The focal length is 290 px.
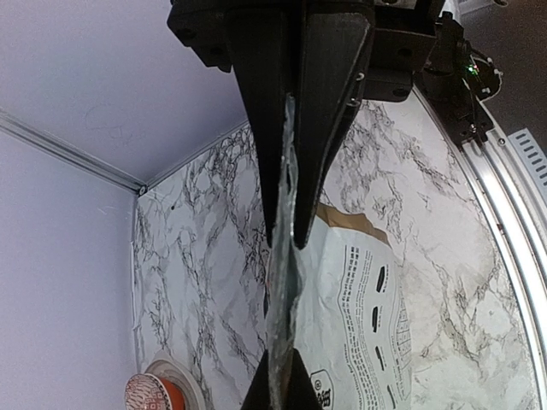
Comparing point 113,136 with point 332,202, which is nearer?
point 332,202

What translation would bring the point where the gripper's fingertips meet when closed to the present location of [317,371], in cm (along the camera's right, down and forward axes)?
(1.5, 1.4, 1.5)

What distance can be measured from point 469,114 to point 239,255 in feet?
1.406

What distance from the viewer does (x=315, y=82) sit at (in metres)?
0.076

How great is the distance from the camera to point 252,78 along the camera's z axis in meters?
0.081

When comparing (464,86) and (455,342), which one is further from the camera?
(464,86)

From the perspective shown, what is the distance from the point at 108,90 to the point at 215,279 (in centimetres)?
44.8

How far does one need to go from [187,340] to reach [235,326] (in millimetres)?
121

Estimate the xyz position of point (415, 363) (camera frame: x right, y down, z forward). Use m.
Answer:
(0.168, 0.187, 0.293)

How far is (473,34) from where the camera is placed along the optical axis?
14.66 inches

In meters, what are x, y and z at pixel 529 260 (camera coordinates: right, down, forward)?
(0.305, 0.061, 0.256)

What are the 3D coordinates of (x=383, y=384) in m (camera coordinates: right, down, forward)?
(0.065, 0.109, 0.150)

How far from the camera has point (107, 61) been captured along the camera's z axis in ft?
1.437

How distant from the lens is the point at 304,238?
3.63 inches

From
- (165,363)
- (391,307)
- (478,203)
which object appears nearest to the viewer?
(391,307)

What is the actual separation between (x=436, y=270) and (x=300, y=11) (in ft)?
1.103

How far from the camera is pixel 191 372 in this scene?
45.8cm

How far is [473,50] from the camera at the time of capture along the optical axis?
36.3cm

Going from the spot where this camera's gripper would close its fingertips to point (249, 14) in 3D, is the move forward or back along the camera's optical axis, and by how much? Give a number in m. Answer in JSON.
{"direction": "back", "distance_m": 0.017}

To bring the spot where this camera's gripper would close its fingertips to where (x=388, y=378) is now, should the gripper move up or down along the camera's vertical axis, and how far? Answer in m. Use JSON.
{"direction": "down", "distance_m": 0.056}

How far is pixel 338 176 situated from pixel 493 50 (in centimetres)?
36.4

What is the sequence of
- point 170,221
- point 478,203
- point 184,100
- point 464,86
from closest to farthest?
point 478,203, point 464,86, point 184,100, point 170,221

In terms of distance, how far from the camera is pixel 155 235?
630mm

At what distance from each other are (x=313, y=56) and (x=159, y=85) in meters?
0.562

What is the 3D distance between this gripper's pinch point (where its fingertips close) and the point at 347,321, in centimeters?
5.7

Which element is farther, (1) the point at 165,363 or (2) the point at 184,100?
(2) the point at 184,100

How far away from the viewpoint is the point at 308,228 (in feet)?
0.298
